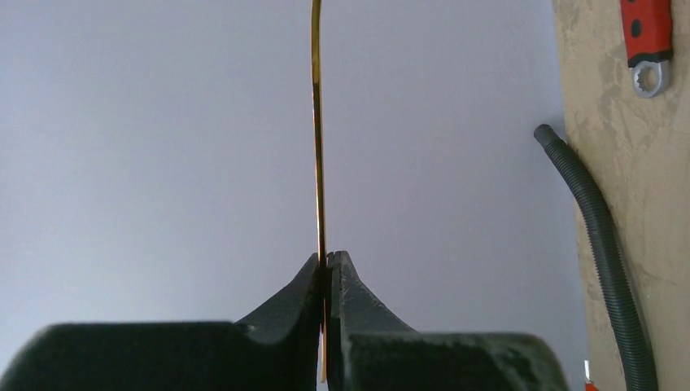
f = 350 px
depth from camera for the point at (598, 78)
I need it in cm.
35.4
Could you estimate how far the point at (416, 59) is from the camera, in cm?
46.2
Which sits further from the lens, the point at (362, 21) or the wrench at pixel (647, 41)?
point at (362, 21)
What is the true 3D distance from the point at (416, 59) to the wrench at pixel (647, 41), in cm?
24.8
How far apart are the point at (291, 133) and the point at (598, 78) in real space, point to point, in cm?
36.3
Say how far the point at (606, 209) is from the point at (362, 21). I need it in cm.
36.9
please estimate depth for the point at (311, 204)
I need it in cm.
50.5
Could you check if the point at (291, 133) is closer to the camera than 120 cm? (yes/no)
Yes
